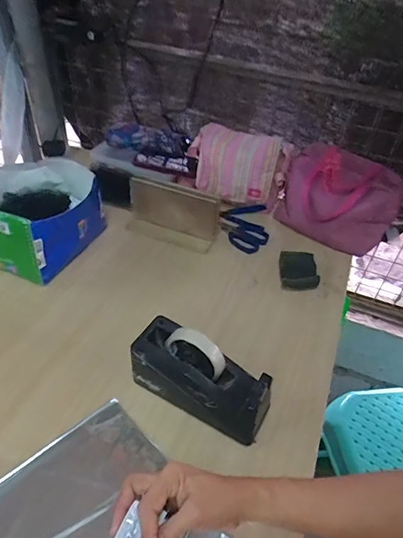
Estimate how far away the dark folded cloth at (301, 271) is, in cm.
83.7
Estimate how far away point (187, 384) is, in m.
0.56
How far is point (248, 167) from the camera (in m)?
0.92
